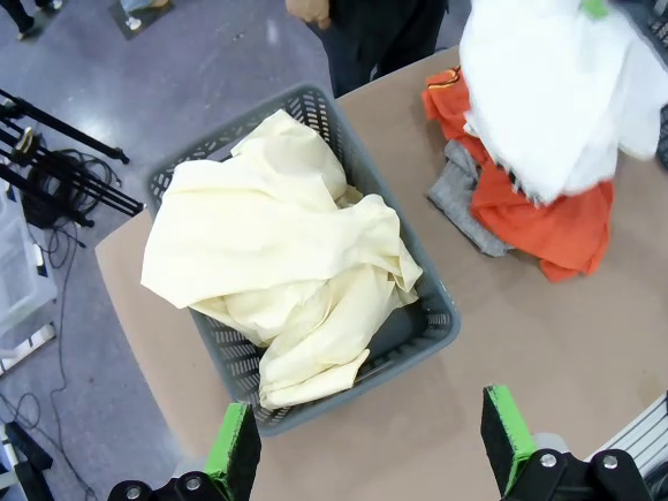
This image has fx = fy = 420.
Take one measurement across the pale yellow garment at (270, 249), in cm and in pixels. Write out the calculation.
True size ≈ 25.6 cm
Edges: (184, 162), (366, 346)
Apparent size = √((366 - 184)² + (346 - 162)²) = 259 px
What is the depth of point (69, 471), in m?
1.338
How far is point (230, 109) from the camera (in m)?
1.482
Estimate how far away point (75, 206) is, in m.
1.477
